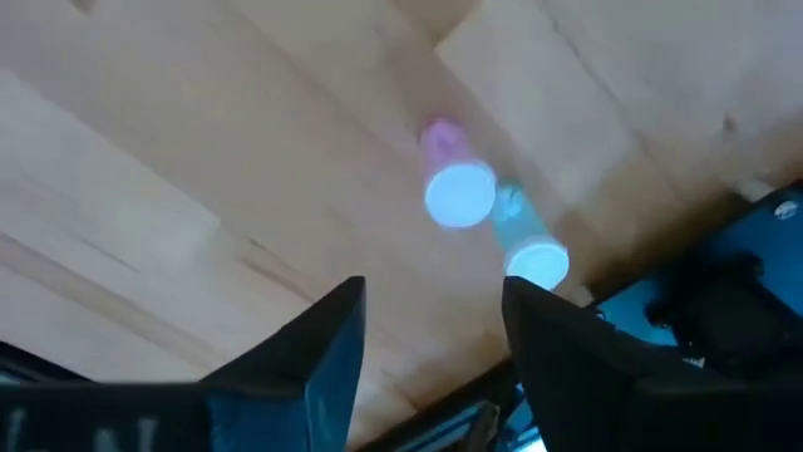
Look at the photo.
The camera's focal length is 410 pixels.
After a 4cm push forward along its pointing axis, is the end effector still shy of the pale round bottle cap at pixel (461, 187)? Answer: Yes.
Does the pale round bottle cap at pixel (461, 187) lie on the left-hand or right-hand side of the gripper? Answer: Right.
